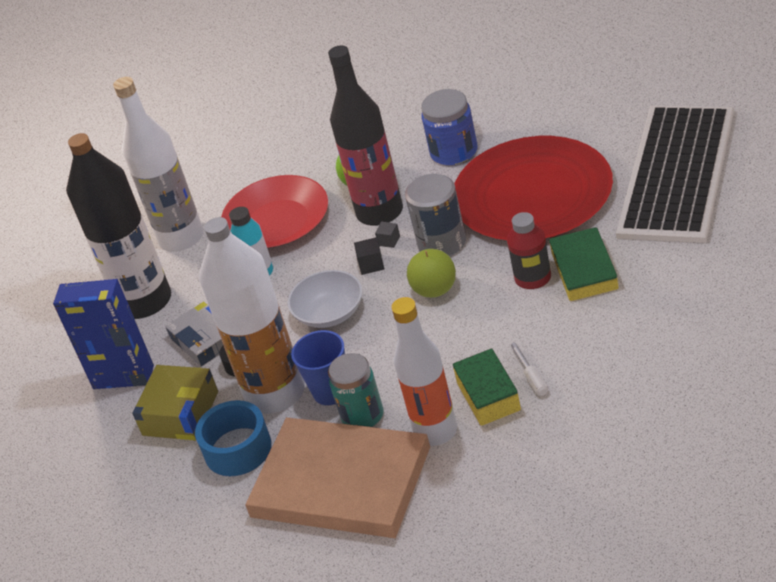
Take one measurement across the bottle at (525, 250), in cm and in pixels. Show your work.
Actual size ≈ 5.3 cm
Opposite edges: (509, 254), (546, 247)
Size in pixels = √((546 - 509)² + (254 - 247)²) = 38 px
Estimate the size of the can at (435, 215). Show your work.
Actual size ≈ 11.6 cm
Opposite edges: (426, 174), (443, 251)
Size in pixels = √((443 - 426)² + (251 - 174)²) = 79 px
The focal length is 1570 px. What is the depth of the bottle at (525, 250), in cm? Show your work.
Depth = focal length · actual size / size in pixels = 1570 · 5.3 / 38 = 219.0 cm
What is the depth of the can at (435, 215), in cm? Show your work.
Depth = focal length · actual size / size in pixels = 1570 · 11.6 / 79 = 230.5 cm
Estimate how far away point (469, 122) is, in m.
2.457
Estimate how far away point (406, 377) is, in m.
1.994
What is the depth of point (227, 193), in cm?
255.6
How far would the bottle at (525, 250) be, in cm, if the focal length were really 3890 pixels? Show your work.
Depth = focal length · actual size / size in pixels = 3890 · 5.3 / 38 = 542.6 cm
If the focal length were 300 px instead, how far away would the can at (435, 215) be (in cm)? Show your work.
Depth = focal length · actual size / size in pixels = 300 · 11.6 / 79 = 44.1 cm
